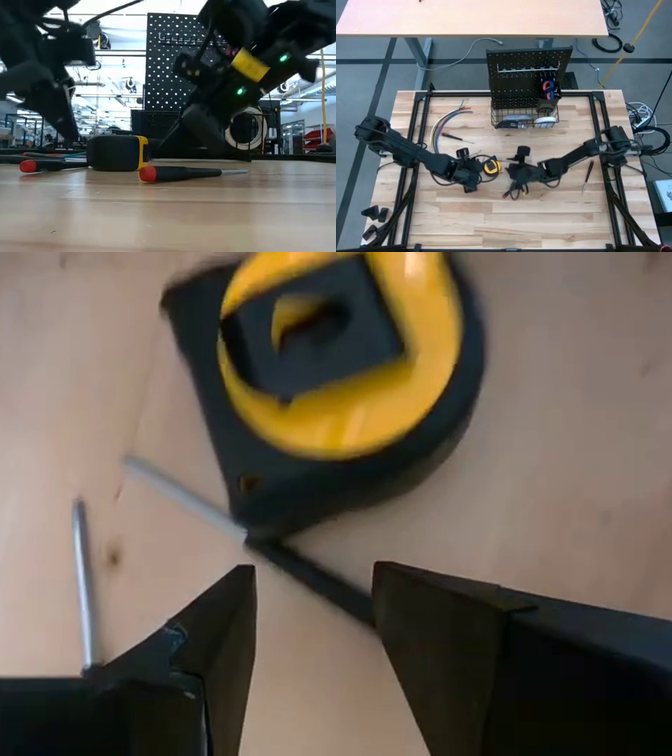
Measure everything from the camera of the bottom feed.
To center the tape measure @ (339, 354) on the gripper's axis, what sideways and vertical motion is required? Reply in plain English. Depth aside, aligning with the tape measure @ (339, 354) needs a move of 0.2 inches right and 2.1 inches up.
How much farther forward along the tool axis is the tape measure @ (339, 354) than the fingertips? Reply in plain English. Measured along the approach axis, the fingertips are short of the tape measure @ (339, 354) by 0.5 inches.
